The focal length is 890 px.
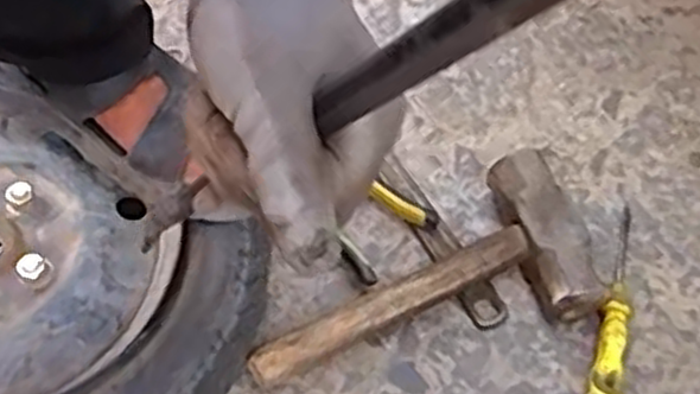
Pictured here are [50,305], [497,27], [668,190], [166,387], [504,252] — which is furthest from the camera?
[668,190]

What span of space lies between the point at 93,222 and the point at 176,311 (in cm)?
11.8

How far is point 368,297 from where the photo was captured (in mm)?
709

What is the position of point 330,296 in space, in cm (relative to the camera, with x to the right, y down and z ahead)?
(-1.7, 8.3, 74.9)

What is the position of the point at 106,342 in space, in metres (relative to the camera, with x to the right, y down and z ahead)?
(-0.184, 0.109, 0.665)

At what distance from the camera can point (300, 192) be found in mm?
297

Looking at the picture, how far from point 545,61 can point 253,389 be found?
44.7cm

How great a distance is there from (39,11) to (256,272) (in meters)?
0.248

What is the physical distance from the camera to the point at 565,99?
2.891 ft

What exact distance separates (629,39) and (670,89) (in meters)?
0.075

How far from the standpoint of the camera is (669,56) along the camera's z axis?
91.3cm

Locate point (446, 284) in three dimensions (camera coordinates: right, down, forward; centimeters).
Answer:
(7.7, 7.0, 71.3)

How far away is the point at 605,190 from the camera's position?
2.704ft

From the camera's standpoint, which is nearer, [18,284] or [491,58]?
[18,284]

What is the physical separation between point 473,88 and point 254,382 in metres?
0.363

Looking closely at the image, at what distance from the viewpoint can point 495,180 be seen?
77.0 centimetres

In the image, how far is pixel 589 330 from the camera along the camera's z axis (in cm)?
74.0

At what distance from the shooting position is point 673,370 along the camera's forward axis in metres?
0.731

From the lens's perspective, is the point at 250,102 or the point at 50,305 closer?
the point at 250,102

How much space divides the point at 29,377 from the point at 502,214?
419 mm

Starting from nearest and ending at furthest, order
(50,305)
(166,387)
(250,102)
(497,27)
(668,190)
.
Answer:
(497,27) < (250,102) < (166,387) < (50,305) < (668,190)

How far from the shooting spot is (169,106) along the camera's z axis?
70.5 centimetres

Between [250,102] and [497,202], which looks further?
[497,202]
